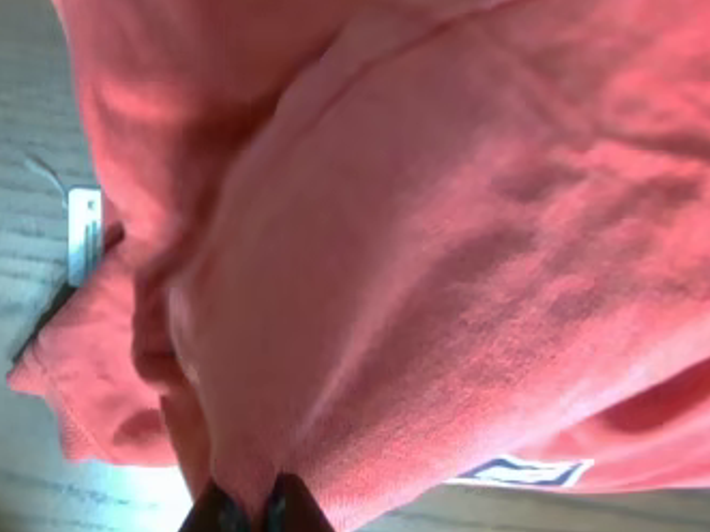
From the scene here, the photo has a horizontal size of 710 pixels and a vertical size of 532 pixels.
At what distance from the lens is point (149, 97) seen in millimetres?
178

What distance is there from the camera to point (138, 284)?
0.659 ft

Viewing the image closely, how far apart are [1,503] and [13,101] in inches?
5.60

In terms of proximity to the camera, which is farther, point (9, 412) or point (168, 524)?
point (168, 524)

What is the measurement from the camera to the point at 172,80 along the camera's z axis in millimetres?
179

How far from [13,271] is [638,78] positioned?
0.198 meters

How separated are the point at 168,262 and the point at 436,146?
0.081m

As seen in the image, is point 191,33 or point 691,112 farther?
point 691,112

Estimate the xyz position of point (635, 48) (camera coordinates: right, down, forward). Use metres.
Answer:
(0.081, -0.064, 0.215)

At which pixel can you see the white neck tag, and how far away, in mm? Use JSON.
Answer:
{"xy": [84, 232], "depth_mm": 207}

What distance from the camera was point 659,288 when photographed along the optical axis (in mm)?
221

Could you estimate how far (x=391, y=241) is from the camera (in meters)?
0.194

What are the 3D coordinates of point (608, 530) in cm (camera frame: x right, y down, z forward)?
(10.4, 11.1, 30.8)

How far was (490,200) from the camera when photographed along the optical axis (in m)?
0.204

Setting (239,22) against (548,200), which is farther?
(548,200)

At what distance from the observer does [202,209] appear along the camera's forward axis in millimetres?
189

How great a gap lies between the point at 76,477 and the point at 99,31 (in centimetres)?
15.4

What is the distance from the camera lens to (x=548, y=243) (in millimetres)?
211
